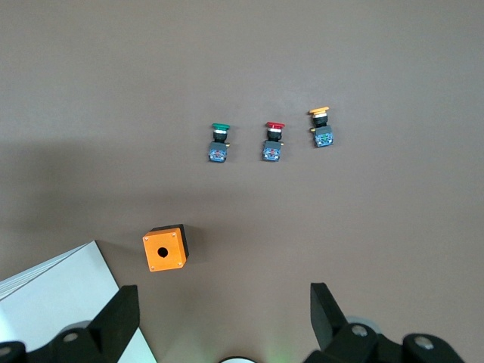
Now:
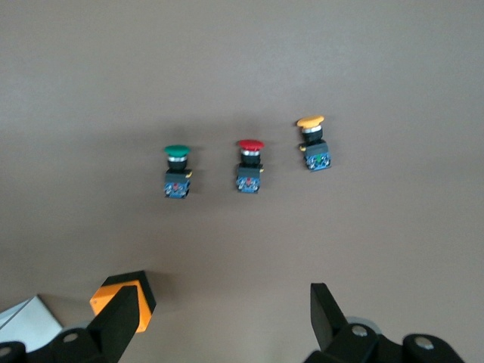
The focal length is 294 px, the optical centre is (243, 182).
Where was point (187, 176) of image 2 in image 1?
[226, 145]
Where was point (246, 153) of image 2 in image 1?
[271, 129]
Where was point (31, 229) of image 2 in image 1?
[100, 183]
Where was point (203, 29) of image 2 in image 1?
[247, 44]
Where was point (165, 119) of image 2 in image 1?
[213, 104]
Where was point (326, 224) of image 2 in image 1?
[329, 192]
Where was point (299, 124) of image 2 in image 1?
[310, 111]
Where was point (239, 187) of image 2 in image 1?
[265, 155]
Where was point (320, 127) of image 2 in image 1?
[326, 114]
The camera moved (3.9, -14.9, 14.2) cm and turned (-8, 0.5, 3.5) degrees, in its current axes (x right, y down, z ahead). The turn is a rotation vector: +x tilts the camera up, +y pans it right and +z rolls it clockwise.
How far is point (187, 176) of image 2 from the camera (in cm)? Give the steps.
In image 1: (226, 145)
Lens distortion: small
Corrected for the turn = (226, 145) rotated by (8, -0.5, -3.5) degrees = (219, 103)
Disparity in y = 103 - 176 = -73 px
Pixels from centre = 103 - 182 = -79 px
Depth = (focal length * move down - pixels from centre * move ahead) / disparity = (294 * (-14.9) - (-79) * 14.2) / (-73) = (-4380.6 - (-1121.8)) / (-73) = -3258.8 / (-73) = 44.6 cm
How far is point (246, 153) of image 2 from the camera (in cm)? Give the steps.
In image 1: (271, 129)
Lens distortion: small
Corrected for the turn = (271, 129) rotated by (8, -0.5, -3.5) degrees = (265, 84)
Disparity in y = 84 - 153 = -69 px
Pixels from centre = 84 - 182 = -98 px
Depth = (focal length * move down - pixels from centre * move ahead) / disparity = (294 * (-14.9) - (-98) * 14.2) / (-69) = (-4380.6 - (-1391.6)) / (-69) = -2989 / (-69) = 43.3 cm
